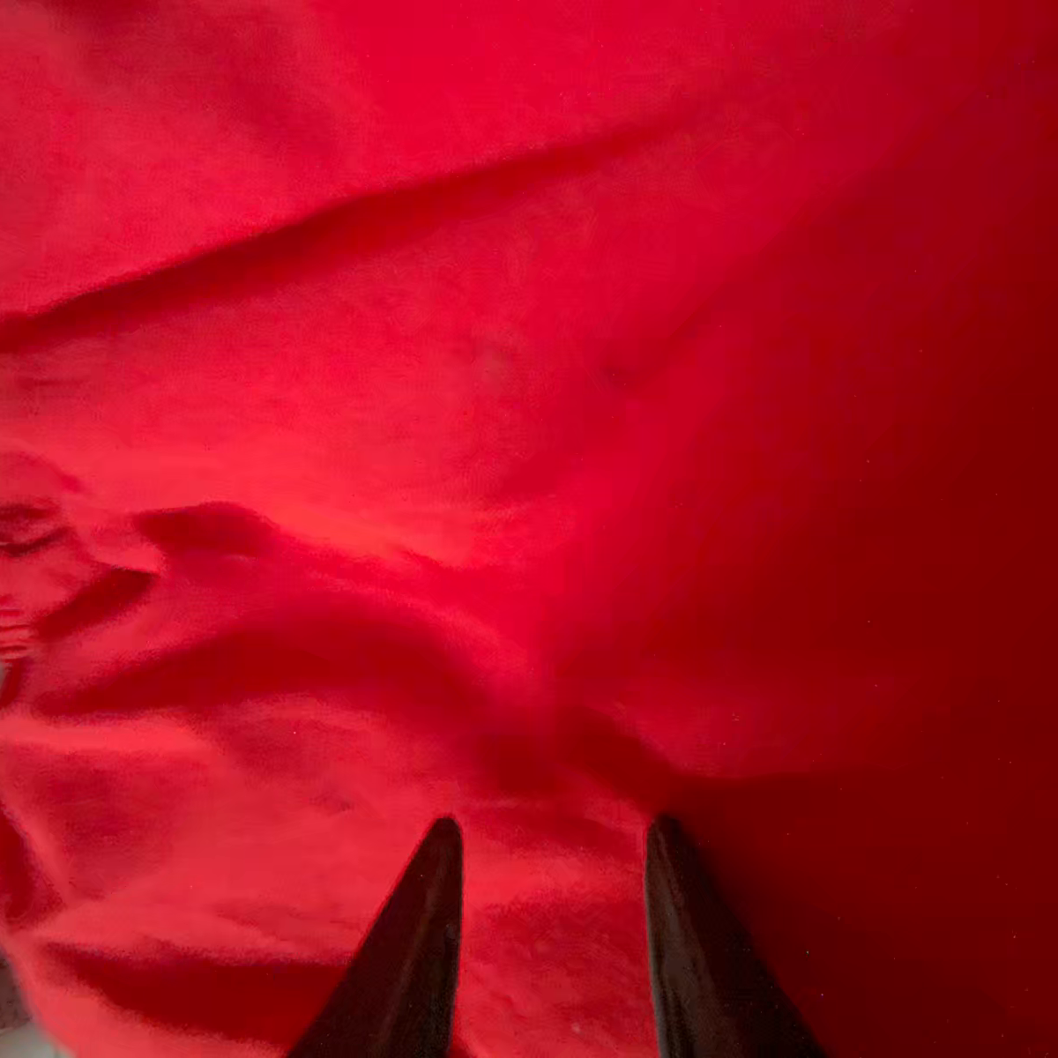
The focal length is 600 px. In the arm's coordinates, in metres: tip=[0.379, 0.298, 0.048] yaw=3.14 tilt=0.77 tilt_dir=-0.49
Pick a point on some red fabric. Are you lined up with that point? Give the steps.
Red fabric: pixel (582, 416)
Spot straight below the gripper: (559, 837)
Error right in the picture ~ 0.005 m
Error up in the picture ~ 0.064 m
Picture right, in the arm's axes = (cos(yaw), sin(yaw)) = (cos(3.14), sin(3.14)) = (-1.000, 0.002)
Picture up, in the arm's axes = (-sin(yaw), cos(yaw)) = (-0.002, -1.000)
Move = error right * picture right + error up * picture up = 0.005 * (-1.000, 0.002) + 0.064 * (-0.002, -1.000) = (-0.005, -0.064) m
Target = tip + move = (0.379, 0.298) + (-0.005, -0.064) = (0.374, 0.234) m
Distance to move = sqrt((-0.005)**2 + (-0.064)**2) = 0.064 m
Lined up (within 0.02 m)? 0.064 >= 0.02, so no
